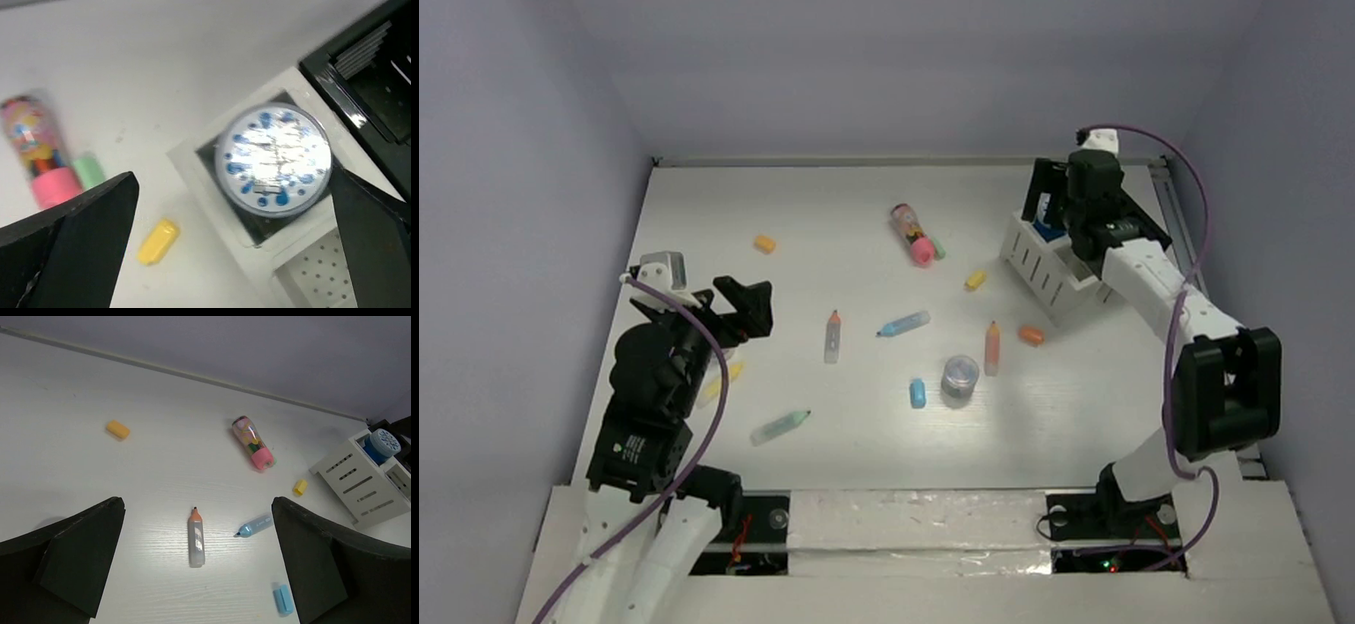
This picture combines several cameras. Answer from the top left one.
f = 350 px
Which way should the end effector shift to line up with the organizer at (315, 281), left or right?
right

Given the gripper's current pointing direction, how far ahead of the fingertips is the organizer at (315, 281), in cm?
roughly 1.6 centimetres

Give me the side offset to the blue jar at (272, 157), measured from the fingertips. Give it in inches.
right: 0.8 inches

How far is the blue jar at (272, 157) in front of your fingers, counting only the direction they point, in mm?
roughly 31 millimetres

